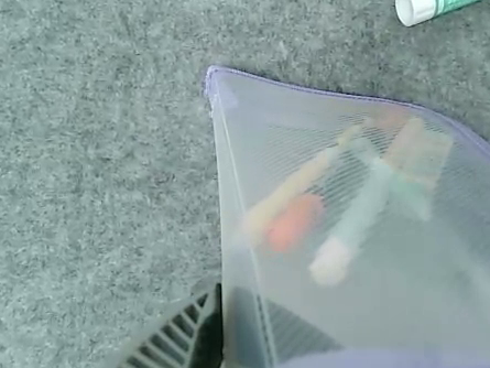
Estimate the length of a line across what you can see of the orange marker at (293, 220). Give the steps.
Physical span ≈ 1.3 cm
Opposite edges: (284, 211), (306, 233)
Span in the image = √((306 - 284)² + (233 - 211)²) = 31 px
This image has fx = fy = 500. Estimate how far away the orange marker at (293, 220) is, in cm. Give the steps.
Distance = focal length × physical span / span in the image = 500 × 1.3 / 31 = 21.0 cm
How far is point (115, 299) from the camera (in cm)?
25.5
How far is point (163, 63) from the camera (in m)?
0.267
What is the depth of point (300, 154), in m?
0.223
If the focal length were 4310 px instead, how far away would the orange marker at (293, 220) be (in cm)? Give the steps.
Distance = focal length × physical span / span in the image = 4310 × 1.3 / 31 = 180.7 cm
